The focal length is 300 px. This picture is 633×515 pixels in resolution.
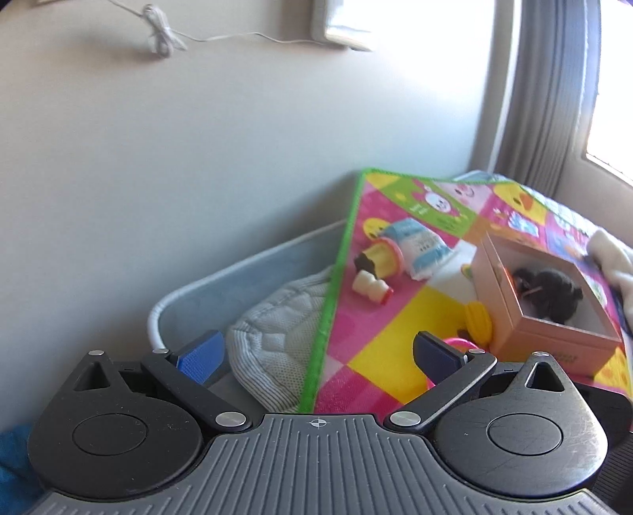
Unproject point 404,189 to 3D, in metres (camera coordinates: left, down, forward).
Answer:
(-0.188, -0.156, 0.611)

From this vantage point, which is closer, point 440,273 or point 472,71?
point 440,273

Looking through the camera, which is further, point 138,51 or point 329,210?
point 329,210

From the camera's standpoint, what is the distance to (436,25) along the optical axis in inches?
22.01

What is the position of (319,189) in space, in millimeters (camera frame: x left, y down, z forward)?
(-2, -132, 541)

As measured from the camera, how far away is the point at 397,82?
56.1 centimetres

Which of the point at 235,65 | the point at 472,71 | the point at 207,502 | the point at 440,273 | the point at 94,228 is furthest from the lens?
the point at 472,71

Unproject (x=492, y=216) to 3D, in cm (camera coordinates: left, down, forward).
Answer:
(-43.0, -11.0, 63.6)

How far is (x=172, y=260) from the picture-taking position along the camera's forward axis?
14.94 inches

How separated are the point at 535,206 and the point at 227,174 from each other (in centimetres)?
88.6

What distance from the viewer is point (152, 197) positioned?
0.319 meters

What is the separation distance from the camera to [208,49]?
10.61 inches

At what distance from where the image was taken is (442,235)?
0.504 metres

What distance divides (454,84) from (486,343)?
2.850ft

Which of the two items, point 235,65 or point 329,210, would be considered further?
point 329,210

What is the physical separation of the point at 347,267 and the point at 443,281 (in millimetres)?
142

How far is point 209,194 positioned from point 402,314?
0.293 meters

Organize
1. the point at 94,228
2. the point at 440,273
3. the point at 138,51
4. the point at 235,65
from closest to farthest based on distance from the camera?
the point at 138,51, the point at 94,228, the point at 235,65, the point at 440,273

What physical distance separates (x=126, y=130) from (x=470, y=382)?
361 millimetres

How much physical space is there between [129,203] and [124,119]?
101mm

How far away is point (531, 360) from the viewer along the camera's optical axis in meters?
0.077

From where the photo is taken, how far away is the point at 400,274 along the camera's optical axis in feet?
1.168

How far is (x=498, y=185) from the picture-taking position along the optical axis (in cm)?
76.9
